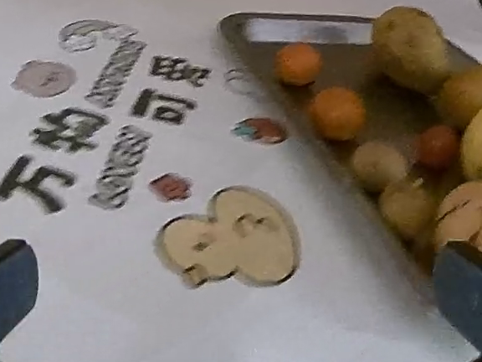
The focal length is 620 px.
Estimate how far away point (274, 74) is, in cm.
40.6
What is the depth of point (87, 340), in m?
0.200
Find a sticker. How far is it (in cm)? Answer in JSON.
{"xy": [246, 238], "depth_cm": 26.5}
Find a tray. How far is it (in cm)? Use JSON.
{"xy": [399, 113], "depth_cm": 39.3}
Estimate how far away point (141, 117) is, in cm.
33.1
